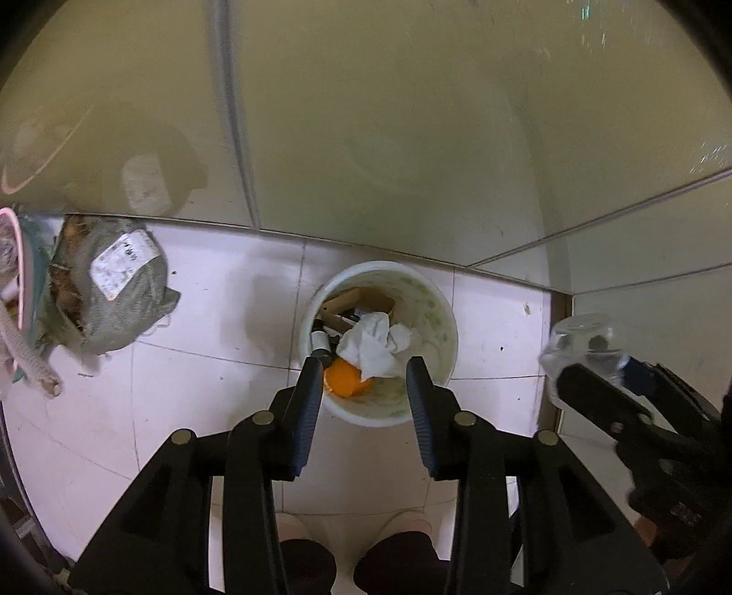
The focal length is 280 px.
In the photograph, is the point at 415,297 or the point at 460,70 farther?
the point at 415,297

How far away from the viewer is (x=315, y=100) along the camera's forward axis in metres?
0.14

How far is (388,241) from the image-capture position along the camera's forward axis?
1.264ft

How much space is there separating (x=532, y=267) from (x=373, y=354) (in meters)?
0.30

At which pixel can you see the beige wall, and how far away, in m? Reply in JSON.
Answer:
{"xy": [412, 137], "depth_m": 0.165}

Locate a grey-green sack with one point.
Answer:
[119, 284]

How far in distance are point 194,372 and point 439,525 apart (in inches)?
22.86

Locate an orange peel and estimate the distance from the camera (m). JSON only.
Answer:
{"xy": [346, 382], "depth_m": 0.339}

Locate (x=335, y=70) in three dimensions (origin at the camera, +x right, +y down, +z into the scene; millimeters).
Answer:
(-16, -117, 112)

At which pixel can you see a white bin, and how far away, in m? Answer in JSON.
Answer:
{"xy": [439, 316], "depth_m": 0.328}

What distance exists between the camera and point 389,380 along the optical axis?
1.225ft

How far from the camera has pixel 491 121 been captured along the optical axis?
0.13 metres

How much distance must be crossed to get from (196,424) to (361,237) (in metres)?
0.39

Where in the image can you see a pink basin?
(24, 275)

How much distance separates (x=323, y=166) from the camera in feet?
0.69

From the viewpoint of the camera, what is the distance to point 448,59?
96mm

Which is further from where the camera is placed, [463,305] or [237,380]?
[463,305]

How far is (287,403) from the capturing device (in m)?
0.09

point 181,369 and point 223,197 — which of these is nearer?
point 223,197

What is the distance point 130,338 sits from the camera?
0.32 meters

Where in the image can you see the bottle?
(581, 339)

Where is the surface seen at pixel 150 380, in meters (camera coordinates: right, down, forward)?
(-0.346, 0.137, 0.339)

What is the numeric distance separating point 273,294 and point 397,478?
1.277 ft
